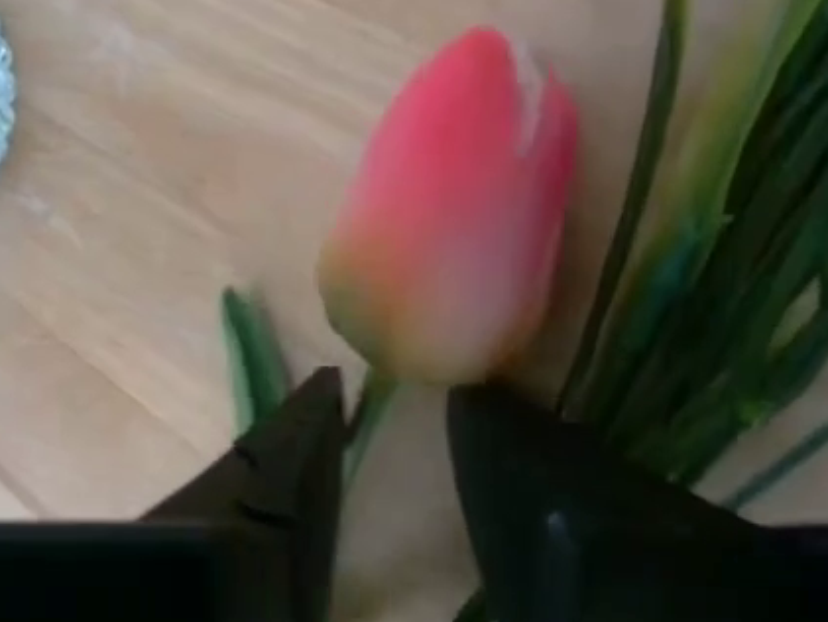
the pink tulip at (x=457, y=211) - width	2.8 centimetres
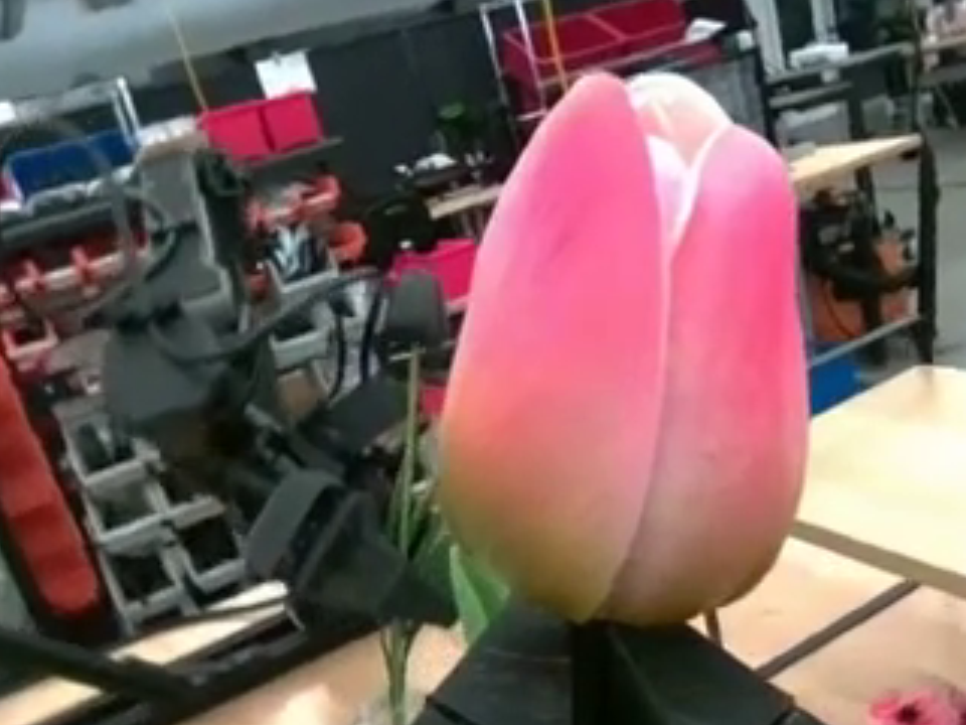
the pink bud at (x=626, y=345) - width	3.2 centimetres
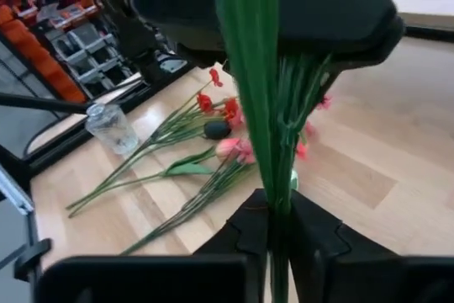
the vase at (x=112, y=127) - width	6.6 centimetres
